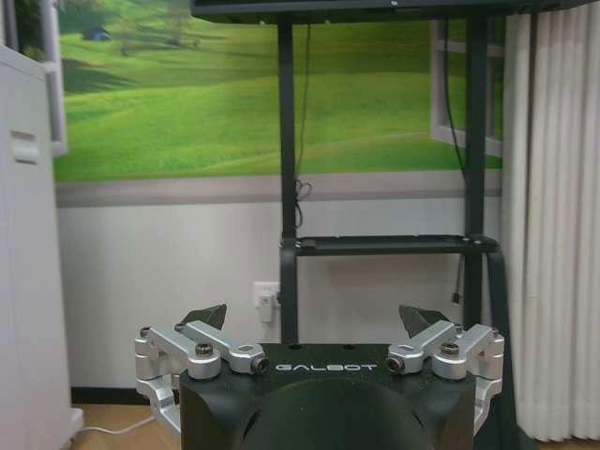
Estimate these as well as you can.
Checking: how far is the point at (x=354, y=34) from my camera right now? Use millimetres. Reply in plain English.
The point at (x=354, y=34) appears at a camera distance of 1110 mm.
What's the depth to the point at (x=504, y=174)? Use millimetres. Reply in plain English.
From where the picture was taken, the point at (x=504, y=174) is about 1052 mm away.
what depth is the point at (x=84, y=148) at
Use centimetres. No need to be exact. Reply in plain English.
The range from the camera to the point at (x=84, y=148) is 121 cm.
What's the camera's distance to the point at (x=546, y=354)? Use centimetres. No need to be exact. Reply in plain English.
The point at (x=546, y=354) sits 100 cm from the camera.
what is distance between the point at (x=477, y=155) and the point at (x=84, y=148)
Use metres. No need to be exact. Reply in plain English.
The straight-line distance between the point at (x=477, y=155) and the point at (x=84, y=148) is 1.21 m.
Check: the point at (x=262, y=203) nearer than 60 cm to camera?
nope
